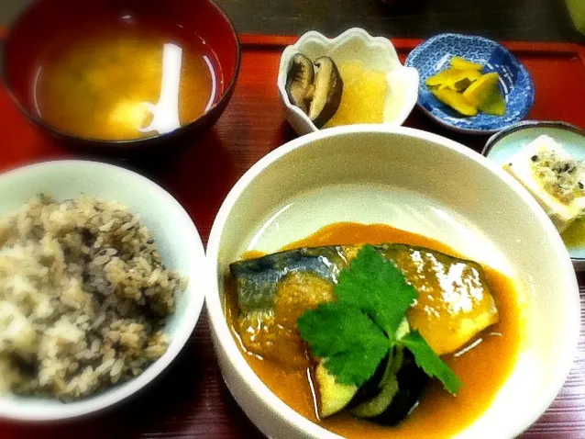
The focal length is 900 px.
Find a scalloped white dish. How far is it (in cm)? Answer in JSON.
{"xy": [369, 61], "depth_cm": 58.4}
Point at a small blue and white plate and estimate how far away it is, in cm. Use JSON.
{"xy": [491, 62], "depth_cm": 60.9}
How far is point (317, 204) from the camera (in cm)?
51.3
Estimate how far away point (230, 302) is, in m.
0.46
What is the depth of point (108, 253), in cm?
45.2
